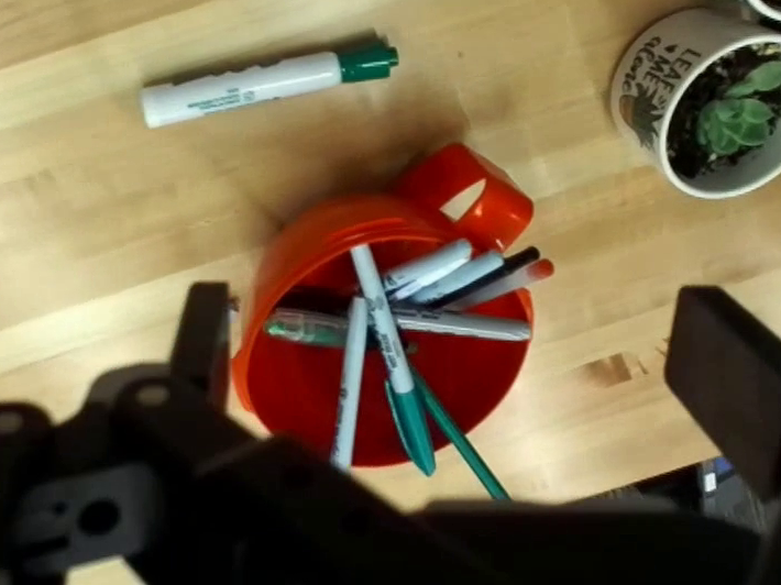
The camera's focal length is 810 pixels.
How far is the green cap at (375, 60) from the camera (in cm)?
36.9
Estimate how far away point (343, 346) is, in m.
0.39
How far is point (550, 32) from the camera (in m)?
0.39
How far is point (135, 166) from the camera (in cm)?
39.4
